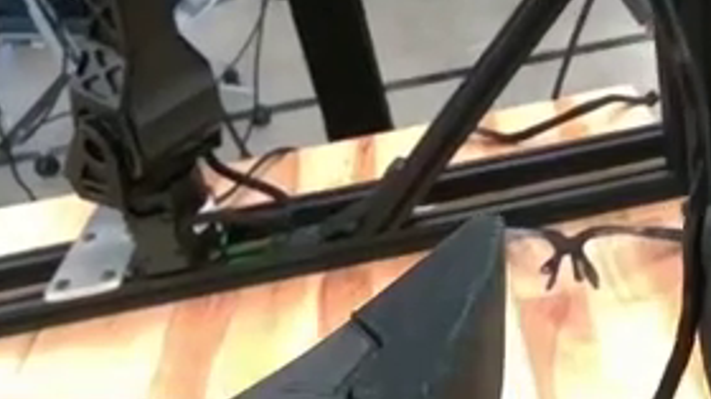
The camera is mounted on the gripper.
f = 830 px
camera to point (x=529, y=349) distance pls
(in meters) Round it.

It's 0.47 m away.

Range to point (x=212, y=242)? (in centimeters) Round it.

Point (x=212, y=242) sits about 60 cm away.

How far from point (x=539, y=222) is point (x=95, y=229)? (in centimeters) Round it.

Approximately 32 cm.

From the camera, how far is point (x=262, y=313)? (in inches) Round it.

Maybe 22 in.

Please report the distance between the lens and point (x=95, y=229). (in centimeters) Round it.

Roughly 65 cm.

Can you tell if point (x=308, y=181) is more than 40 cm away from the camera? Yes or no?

yes

